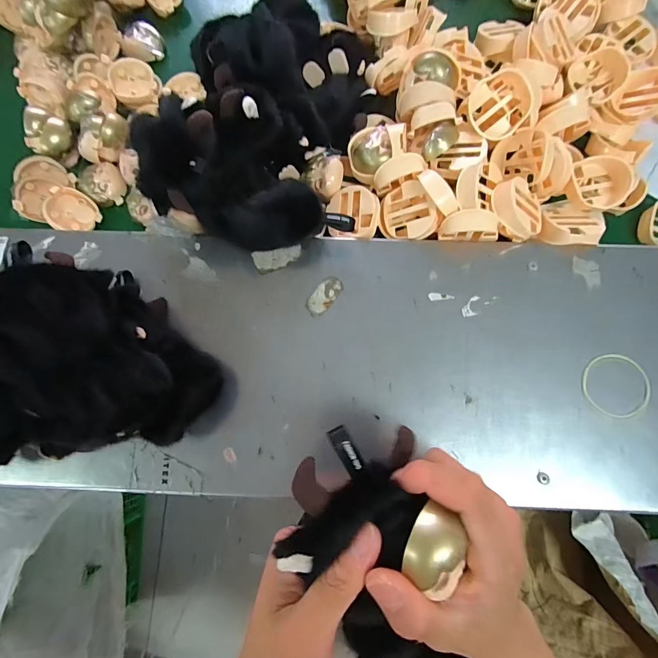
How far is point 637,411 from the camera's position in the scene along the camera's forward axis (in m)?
0.307

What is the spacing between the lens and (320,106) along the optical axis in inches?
14.45

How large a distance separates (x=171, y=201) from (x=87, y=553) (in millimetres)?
601

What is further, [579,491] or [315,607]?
[579,491]

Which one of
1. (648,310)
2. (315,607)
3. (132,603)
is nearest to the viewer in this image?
(315,607)

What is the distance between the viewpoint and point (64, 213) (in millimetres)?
377

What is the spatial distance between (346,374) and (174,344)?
0.481ft

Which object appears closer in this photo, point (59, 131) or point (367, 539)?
point (367, 539)

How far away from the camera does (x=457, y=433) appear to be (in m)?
0.308

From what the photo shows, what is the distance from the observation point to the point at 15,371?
0.230m

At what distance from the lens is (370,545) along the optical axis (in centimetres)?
18.0

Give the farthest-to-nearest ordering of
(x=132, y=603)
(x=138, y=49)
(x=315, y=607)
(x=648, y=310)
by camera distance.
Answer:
(x=132, y=603) → (x=138, y=49) → (x=648, y=310) → (x=315, y=607)

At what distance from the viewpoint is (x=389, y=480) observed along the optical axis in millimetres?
200

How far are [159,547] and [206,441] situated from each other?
810 mm

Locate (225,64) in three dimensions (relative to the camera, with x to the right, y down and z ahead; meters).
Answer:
(-0.103, -0.263, 0.357)

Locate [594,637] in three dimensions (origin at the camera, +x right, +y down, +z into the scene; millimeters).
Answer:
(368, 429, 498)

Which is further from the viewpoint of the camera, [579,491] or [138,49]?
[138,49]

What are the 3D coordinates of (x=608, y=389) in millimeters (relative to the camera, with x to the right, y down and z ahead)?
(243, 52, 312)

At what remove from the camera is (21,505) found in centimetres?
48.0

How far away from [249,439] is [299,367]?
0.248ft

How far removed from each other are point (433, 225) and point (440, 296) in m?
0.070

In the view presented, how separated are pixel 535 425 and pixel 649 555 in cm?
47.1

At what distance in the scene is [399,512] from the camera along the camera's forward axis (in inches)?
7.27
